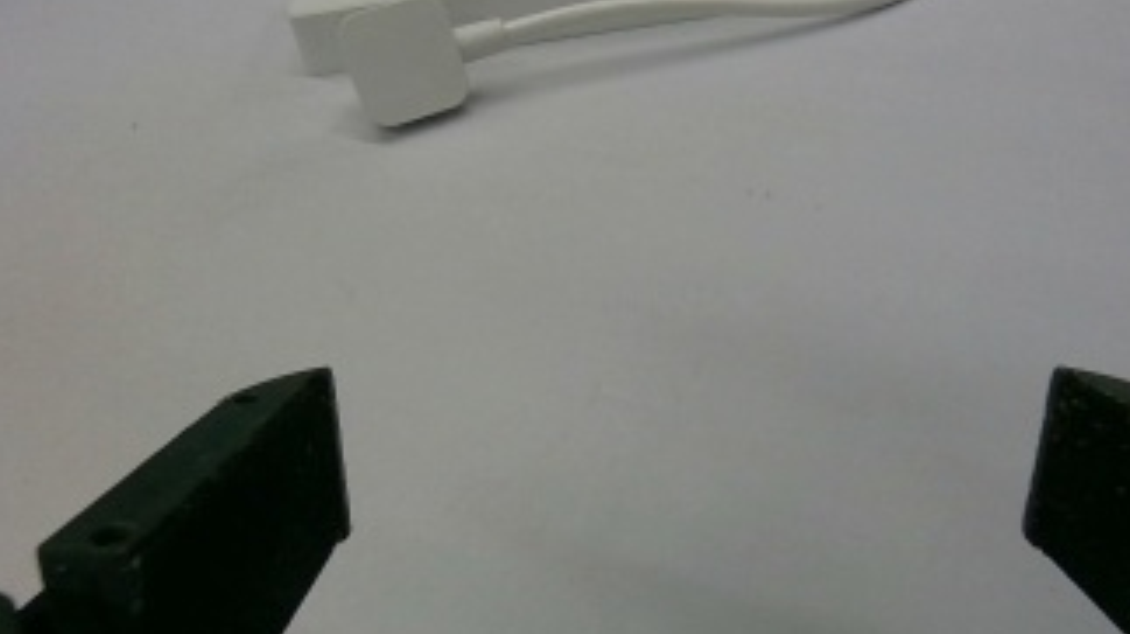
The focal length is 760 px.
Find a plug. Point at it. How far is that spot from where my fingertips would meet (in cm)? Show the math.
Where the fingertips would meet: pixel (674, 390), depth ≈ 11.2 cm
Plug: pixel (397, 40), depth ≈ 24.4 cm
Forward = object depth − fingertip depth = 24.4 − 11.2 = 13.2 cm
Right of the fingertips ≈ -7.9 cm
Down from the fingertips ≈ -10.5 cm
Total distance = √(forward² + right² + down²) = √(13.2² + (-7.9)² + (-10.5)²) = 18.6 cm
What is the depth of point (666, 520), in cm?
14.9
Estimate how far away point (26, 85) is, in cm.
31.6
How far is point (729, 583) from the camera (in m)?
0.139
